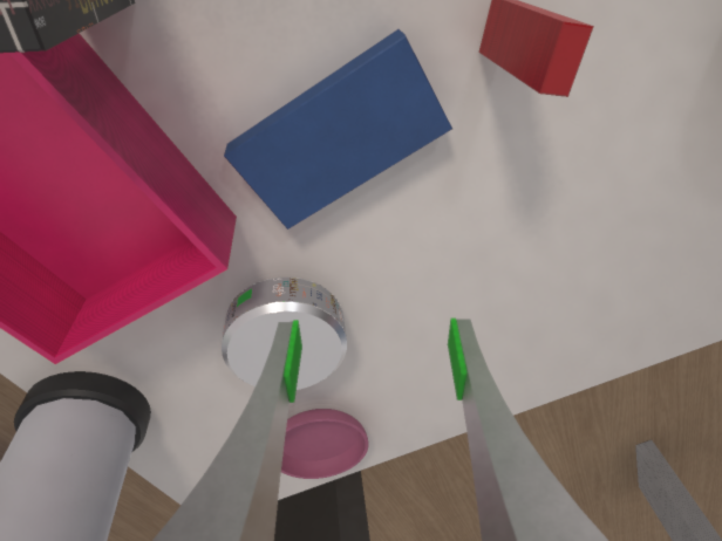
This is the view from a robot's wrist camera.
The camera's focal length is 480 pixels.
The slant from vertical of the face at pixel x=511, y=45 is 0°.
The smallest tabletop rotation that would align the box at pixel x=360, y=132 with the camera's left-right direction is 31°.
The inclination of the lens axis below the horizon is 53°.
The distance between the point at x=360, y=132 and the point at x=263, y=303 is 4.9in.
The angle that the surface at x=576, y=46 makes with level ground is 0°.
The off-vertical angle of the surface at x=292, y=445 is 90°.
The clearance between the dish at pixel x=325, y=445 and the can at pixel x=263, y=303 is 2.2in.
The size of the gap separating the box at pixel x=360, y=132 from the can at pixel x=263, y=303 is 1.8in.
